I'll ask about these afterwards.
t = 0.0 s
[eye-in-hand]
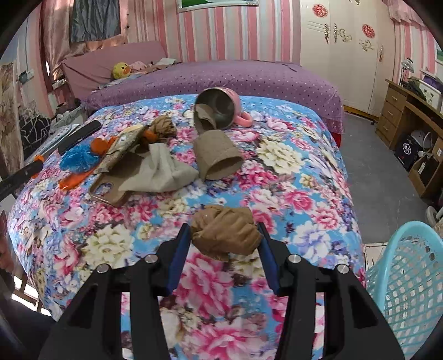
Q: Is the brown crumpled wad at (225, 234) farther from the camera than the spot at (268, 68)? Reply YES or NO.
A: NO.
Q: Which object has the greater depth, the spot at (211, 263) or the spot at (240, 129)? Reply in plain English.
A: The farther one is the spot at (240, 129).
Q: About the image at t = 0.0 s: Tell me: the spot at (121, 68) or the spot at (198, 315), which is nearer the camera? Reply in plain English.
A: The nearer one is the spot at (198, 315).
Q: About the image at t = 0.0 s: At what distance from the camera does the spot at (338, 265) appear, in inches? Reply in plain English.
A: It's roughly 2.4 inches from the lens.
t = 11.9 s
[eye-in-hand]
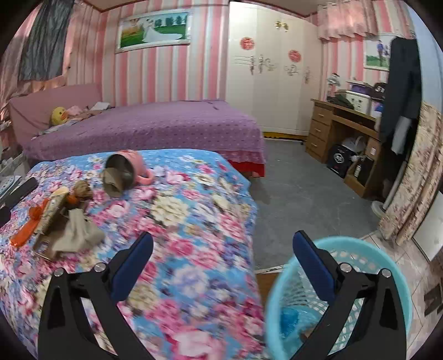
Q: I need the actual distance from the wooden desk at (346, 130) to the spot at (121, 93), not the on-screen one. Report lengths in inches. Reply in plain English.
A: Roughly 134.1 inches in a straight line.
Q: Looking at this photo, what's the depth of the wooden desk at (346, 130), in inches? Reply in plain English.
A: Looks like 60.6 inches.
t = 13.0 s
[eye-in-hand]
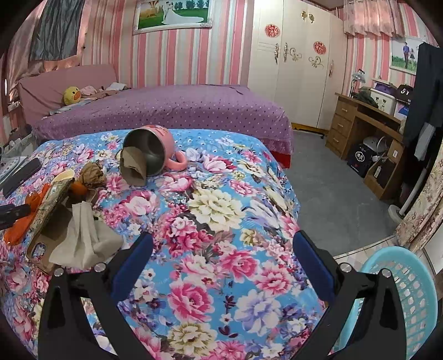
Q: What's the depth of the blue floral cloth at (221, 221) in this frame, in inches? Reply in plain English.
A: Around 7.3 inches.
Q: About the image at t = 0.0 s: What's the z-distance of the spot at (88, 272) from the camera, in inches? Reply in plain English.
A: Looks like 4.5 inches.
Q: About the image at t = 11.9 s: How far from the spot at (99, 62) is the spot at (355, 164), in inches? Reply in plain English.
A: ~159.0 inches
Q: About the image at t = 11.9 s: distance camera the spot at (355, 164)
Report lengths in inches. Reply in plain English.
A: Close to 52.3 inches.
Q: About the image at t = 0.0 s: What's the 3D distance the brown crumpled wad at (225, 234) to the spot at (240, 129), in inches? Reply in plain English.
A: Best guess: 9.0 inches.
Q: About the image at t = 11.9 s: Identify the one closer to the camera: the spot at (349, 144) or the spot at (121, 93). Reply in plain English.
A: The spot at (349, 144), I think.
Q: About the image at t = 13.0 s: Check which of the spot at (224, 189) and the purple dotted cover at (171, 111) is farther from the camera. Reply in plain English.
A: That would be the purple dotted cover at (171, 111).
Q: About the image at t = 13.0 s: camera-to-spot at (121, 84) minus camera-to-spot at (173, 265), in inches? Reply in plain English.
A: by 77.6 inches
